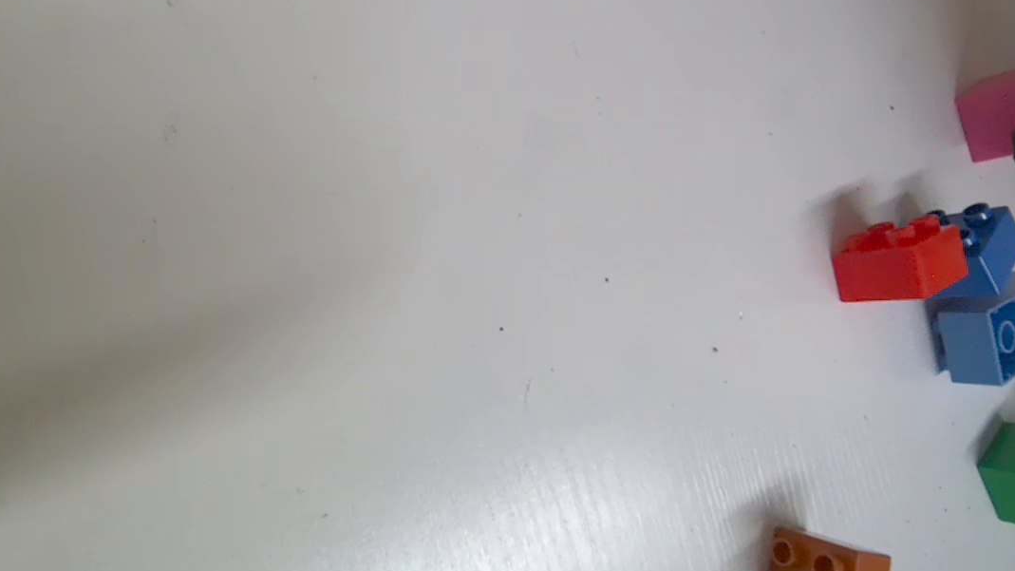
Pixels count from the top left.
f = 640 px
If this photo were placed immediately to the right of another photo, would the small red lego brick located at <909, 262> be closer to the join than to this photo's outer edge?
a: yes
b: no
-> b
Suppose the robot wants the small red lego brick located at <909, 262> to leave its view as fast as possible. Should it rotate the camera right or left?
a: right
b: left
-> b
